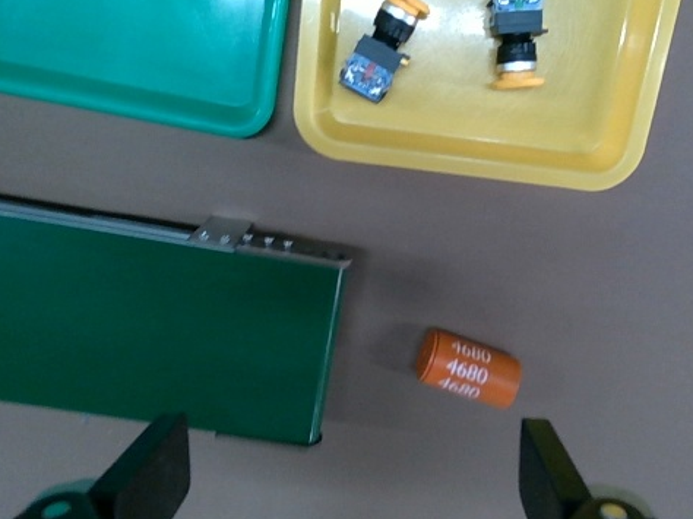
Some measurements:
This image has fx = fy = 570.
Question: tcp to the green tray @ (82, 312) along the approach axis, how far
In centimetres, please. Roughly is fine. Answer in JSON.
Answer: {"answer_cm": 24}

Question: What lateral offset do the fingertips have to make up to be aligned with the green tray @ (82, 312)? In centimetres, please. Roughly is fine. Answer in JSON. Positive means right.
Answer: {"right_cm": -21}

